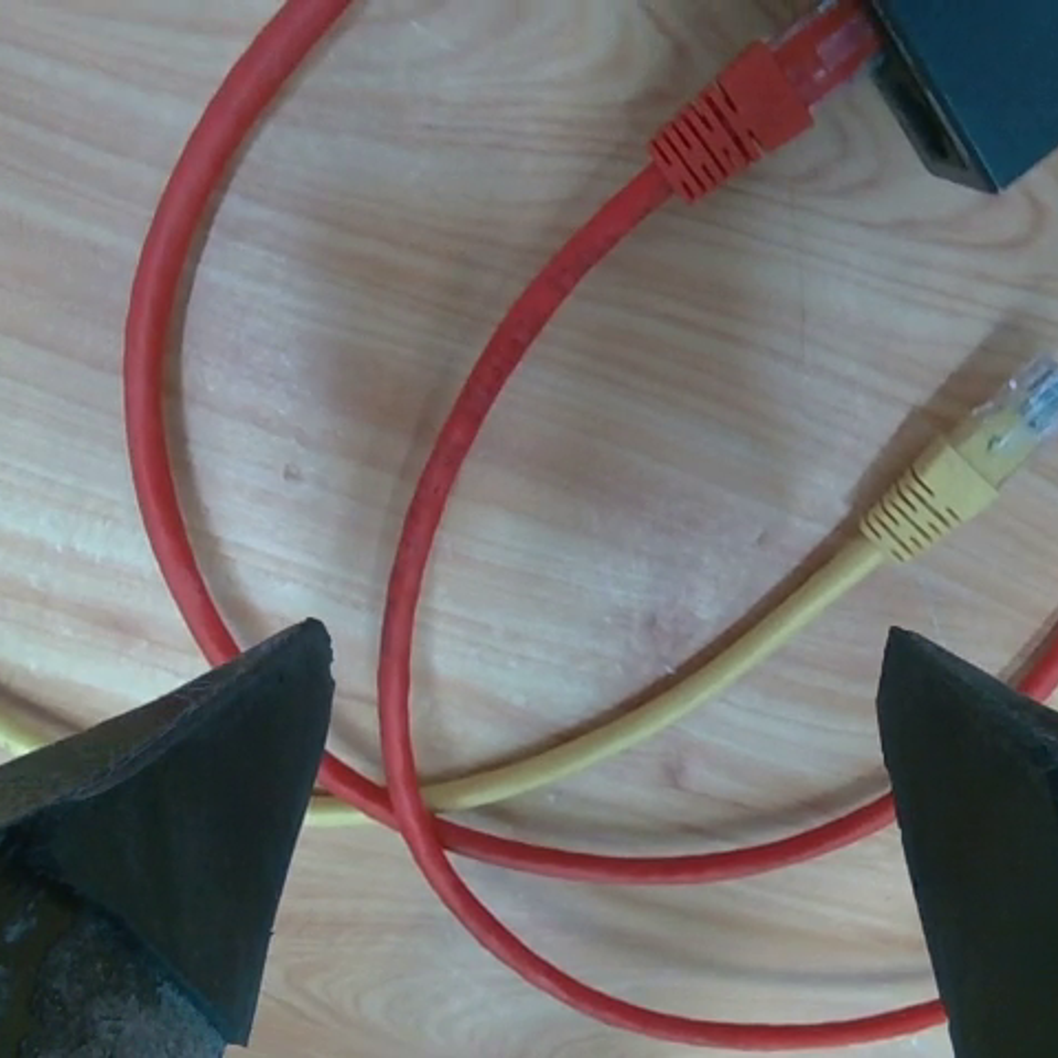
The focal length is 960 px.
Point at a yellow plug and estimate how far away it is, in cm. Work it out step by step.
Pixel: (973, 461)
Opposite edges: (951, 435), (998, 488)
Size in the image = √((998 - 951)² + (488 - 435)²) = 71 px
Physical size ≈ 1.2 cm
Depth = focal length · physical size / size in the image = 960 · 1.2 / 71 = 16.2 cm
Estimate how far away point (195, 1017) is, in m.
0.100
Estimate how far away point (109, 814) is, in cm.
8.2
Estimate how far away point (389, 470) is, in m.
0.169
